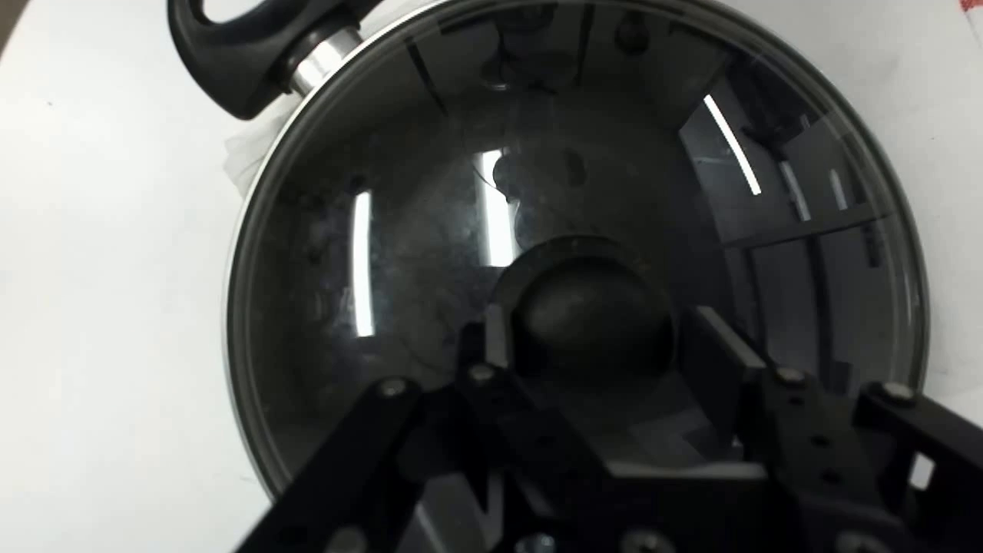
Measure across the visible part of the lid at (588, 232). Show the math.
Physical size: about 23.9 cm
Edge pixels: (236, 254), (907, 213)
Size in the image = sqrt((907 - 236)^2 + (254 - 213)^2) = 672 px
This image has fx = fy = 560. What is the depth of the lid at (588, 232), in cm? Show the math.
Distance from the camera = focal length * physical size / size in the image = 560 * 23.9 / 672 = 19.9 cm
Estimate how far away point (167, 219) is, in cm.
30.5
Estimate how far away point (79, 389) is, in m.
0.305
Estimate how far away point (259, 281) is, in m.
0.203
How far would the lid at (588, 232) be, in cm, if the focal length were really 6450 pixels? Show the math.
Distance from the camera = focal length * physical size / size in the image = 6450 * 23.9 / 672 = 229.4 cm
